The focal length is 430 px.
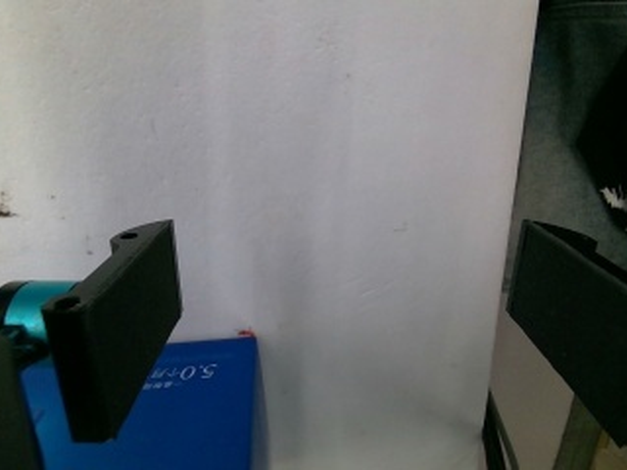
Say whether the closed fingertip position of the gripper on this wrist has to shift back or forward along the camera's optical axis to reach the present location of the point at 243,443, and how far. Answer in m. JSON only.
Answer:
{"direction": "forward", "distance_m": 0.057}

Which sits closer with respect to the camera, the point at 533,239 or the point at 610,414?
the point at 610,414

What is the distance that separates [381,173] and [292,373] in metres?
0.128

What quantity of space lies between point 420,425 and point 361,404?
1.78 inches

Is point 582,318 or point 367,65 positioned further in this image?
point 367,65

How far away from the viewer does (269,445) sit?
0.271m

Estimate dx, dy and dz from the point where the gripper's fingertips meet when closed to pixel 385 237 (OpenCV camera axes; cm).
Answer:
(3.0, -0.6, 11.6)

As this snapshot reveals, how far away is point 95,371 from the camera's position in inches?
2.60

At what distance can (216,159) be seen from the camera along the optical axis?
207 mm

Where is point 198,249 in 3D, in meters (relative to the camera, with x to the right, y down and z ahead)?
(-0.060, 0.008, 0.221)

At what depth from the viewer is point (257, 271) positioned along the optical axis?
0.229 m

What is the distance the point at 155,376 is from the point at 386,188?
0.149 m

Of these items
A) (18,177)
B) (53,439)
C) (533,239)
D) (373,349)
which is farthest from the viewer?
(373,349)

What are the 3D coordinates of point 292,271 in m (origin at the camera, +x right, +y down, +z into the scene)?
(-0.011, 0.020, 0.231)

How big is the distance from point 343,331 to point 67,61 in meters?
0.194

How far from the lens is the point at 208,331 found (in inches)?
9.39

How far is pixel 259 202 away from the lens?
216 millimetres

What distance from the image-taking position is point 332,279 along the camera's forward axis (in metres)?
0.235

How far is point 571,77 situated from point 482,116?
0.628ft

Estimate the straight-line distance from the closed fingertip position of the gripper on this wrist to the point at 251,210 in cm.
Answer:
11.3

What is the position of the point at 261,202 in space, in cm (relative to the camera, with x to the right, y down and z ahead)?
(-2.6, -1.6, 21.6)

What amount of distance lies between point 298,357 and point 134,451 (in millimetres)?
105

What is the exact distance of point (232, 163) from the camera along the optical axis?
20.8 centimetres

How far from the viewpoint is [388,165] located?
8.52 inches

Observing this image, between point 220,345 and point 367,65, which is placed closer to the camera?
point 367,65

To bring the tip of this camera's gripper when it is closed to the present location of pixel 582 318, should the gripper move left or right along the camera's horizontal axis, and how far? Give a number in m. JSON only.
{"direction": "right", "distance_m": 0.044}

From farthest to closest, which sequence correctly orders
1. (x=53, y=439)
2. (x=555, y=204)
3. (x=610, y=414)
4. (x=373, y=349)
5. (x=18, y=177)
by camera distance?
1. (x=555, y=204)
2. (x=373, y=349)
3. (x=18, y=177)
4. (x=53, y=439)
5. (x=610, y=414)
